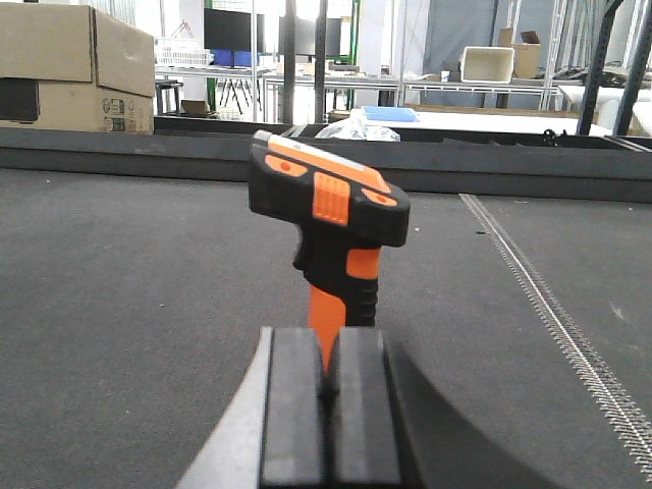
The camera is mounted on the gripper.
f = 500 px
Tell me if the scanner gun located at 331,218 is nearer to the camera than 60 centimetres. yes
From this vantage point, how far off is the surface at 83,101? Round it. 93 centimetres
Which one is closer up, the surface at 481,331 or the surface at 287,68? the surface at 481,331
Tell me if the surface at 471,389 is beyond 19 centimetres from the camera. yes
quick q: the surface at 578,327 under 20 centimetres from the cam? no
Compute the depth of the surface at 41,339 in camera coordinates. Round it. 43 centimetres
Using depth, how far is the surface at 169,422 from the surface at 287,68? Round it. 171 centimetres
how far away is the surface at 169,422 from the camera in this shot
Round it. 34 centimetres
